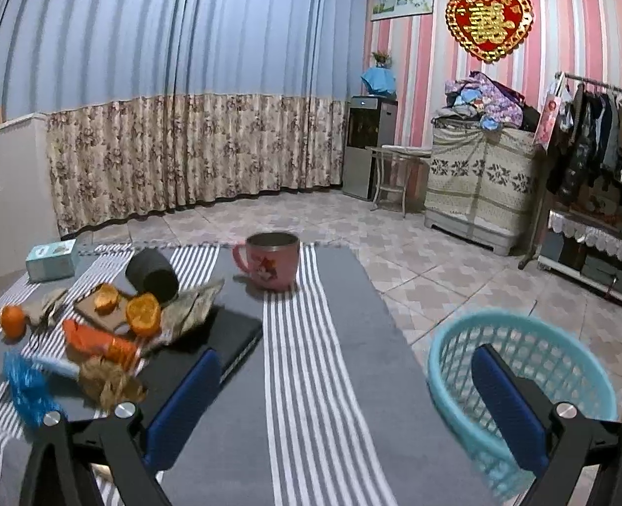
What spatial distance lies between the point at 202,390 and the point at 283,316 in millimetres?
297

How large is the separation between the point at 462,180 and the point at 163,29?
2.565 metres

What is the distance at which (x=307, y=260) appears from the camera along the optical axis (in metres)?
0.535

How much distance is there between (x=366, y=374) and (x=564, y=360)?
29.0cm

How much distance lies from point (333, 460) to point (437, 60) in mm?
3006

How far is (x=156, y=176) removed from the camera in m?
2.167

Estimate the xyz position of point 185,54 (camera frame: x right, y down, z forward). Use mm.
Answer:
(-1039, -1553, 1884)

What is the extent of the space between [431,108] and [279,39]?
1543mm

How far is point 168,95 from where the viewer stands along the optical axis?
76.96 inches

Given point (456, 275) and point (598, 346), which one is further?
point (456, 275)

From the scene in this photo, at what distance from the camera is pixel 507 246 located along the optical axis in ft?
5.833

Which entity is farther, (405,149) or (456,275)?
(405,149)

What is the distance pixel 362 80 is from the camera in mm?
2705

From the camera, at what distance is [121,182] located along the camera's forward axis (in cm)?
200.8

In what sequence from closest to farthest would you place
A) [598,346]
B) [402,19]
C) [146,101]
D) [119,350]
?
1. [119,350]
2. [598,346]
3. [146,101]
4. [402,19]

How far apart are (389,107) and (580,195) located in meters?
1.917

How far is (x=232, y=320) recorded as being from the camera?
34.9 centimetres

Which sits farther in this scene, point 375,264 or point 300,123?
point 300,123

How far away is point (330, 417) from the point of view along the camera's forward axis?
0.242 meters

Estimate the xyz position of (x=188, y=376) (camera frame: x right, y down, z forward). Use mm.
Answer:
(-39, 38, 85)

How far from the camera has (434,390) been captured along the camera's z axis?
249mm

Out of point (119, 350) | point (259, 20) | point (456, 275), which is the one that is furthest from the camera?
point (259, 20)

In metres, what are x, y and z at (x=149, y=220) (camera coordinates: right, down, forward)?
(-1.318, -0.263, 2.217)
